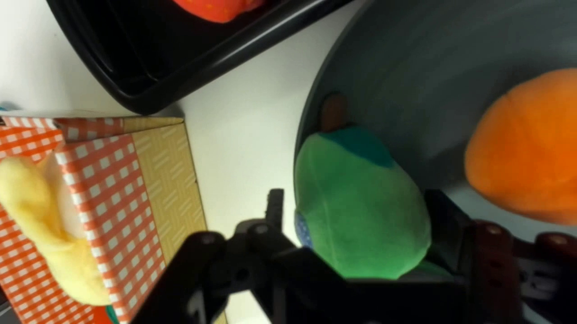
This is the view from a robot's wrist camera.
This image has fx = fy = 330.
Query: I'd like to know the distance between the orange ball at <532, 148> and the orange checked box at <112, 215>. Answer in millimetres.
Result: around 191 millimetres
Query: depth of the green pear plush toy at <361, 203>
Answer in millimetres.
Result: around 136 millimetres
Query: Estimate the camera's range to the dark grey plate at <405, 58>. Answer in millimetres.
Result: around 138 millimetres
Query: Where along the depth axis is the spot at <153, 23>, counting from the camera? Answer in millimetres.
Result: around 218 millimetres
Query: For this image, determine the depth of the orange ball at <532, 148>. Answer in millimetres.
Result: around 107 millimetres
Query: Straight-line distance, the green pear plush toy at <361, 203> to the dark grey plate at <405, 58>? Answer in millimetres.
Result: around 63 millimetres
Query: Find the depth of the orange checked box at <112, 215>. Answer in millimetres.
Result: around 179 millimetres
